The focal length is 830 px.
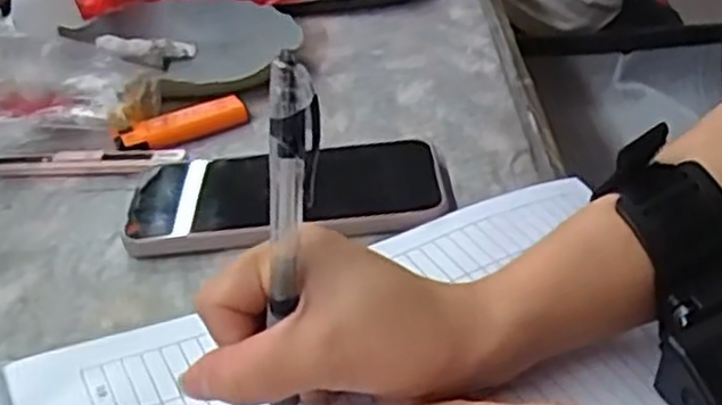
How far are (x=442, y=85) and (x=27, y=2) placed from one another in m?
0.30

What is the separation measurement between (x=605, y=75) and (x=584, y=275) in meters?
0.91

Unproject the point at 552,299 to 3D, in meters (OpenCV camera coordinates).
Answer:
(0.067, 0.034, 0.287)

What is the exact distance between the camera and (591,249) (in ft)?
0.97

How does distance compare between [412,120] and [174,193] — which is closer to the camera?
[174,193]

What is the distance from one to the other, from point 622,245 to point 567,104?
883 mm

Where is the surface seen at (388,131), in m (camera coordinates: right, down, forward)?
(0.017, -0.043, 0.502)

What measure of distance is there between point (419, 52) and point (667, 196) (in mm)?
326

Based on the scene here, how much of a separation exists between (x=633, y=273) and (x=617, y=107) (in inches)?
35.51

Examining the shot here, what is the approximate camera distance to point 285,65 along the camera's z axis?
0.842 ft

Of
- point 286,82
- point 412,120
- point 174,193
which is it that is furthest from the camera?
point 412,120

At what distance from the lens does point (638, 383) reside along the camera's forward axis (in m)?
0.31

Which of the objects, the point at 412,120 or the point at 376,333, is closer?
the point at 376,333

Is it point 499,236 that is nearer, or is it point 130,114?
point 499,236

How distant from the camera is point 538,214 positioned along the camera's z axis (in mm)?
411

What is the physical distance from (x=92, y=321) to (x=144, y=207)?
75 mm

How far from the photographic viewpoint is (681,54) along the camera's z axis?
1125 mm

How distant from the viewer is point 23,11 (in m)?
0.61

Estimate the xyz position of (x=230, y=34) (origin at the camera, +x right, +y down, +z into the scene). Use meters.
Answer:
(-0.095, -0.122, 0.616)

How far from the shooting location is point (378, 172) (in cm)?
45.7

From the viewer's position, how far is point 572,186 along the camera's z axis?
432 mm

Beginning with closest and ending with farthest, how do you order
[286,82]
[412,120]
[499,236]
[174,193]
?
[286,82] → [499,236] → [174,193] → [412,120]

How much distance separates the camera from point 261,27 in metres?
0.61
